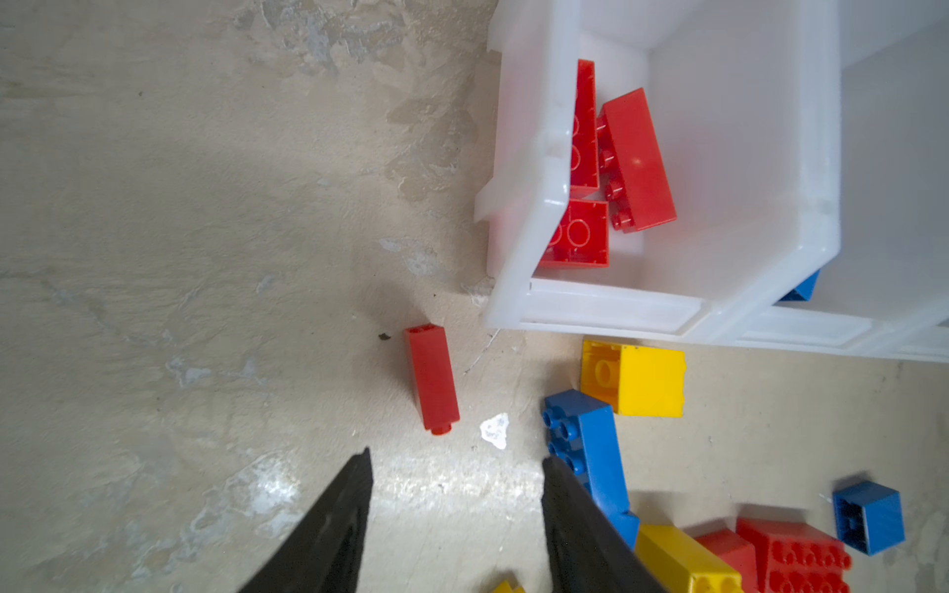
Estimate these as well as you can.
(1) What distance is the slim red lego located at <426, 342> from the robot's fingertips? Tell me briefly.
Solution: 5.6 centimetres.
(2) What distance is the blue lego located at <578, 416> from the robot's fingertips? Tell me briefly.
Solution: 8.4 centimetres.
